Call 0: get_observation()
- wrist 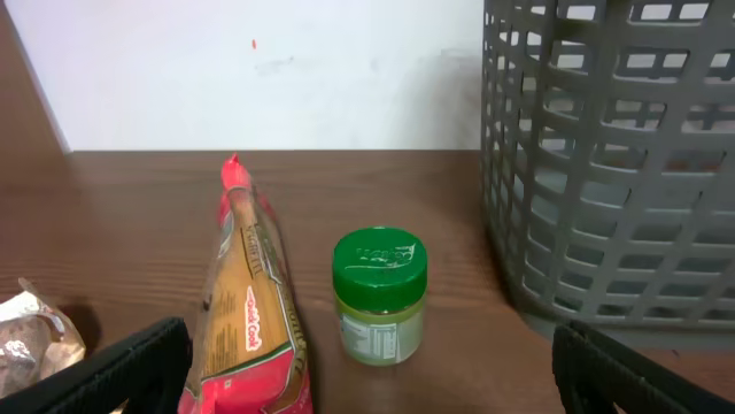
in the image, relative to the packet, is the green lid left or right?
Right

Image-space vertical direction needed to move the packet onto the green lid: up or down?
Up

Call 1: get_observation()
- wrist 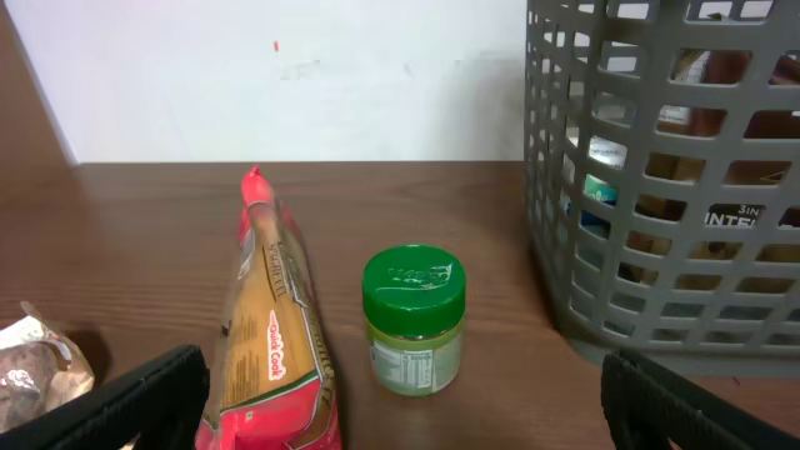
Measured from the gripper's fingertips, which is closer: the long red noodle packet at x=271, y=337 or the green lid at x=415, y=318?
The green lid

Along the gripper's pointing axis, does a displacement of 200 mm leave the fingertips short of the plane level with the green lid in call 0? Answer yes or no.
No

